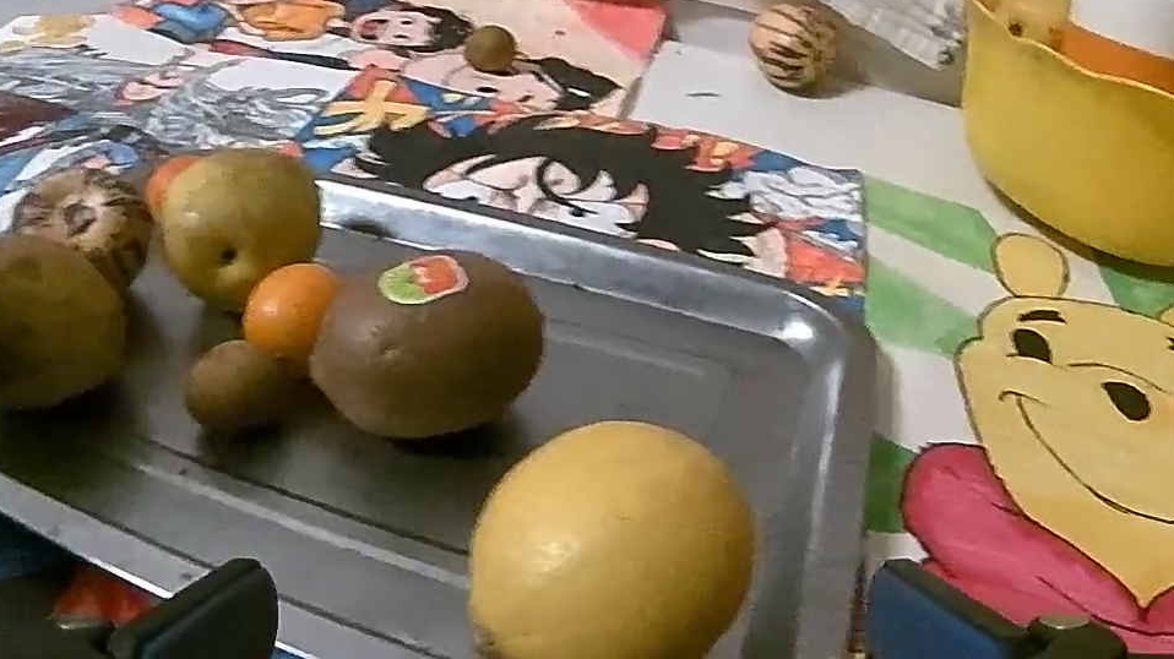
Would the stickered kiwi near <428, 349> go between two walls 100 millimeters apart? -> Yes.
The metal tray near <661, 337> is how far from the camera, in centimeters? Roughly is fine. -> 31 centimeters.
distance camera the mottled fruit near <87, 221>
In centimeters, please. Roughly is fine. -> 27 centimeters.
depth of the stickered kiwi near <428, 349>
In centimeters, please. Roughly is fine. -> 23 centimeters.
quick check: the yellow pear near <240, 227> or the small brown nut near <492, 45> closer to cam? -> The yellow pear.
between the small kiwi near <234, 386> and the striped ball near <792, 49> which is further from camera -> The striped ball.
